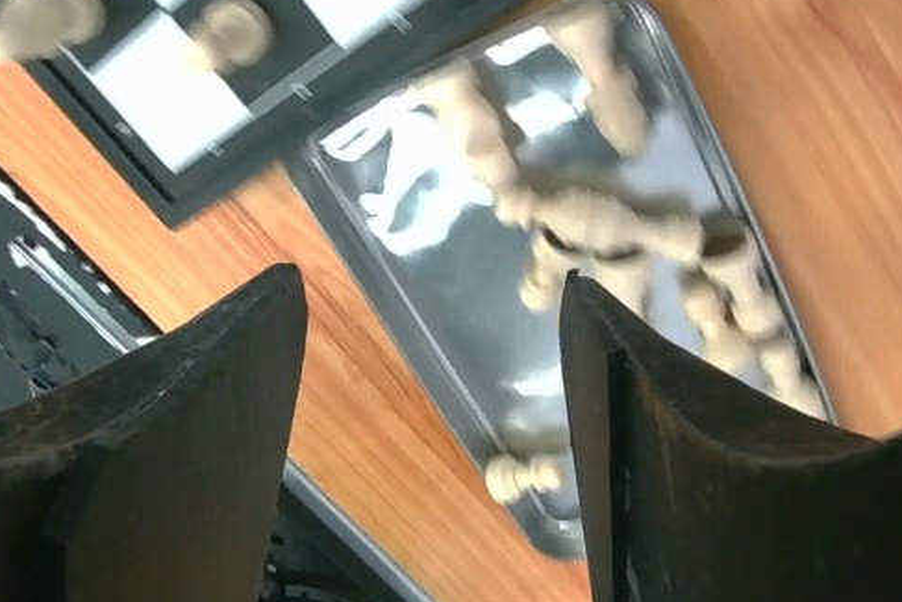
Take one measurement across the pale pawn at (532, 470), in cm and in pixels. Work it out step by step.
Real size ≈ 2.8 cm
Edges: (485, 484), (560, 463)
Size in the image = √((560 - 485)² + (484 - 463)²) = 78 px
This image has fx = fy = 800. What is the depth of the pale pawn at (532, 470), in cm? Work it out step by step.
Distance = focal length × real size / size in the image = 800 × 2.8 / 78 = 28.7 cm
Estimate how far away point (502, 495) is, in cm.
28.4
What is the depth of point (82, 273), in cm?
29.7
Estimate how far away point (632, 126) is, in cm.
21.2
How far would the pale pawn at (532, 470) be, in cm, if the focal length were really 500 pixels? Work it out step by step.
Distance = focal length × real size / size in the image = 500 × 2.8 / 78 = 17.9 cm
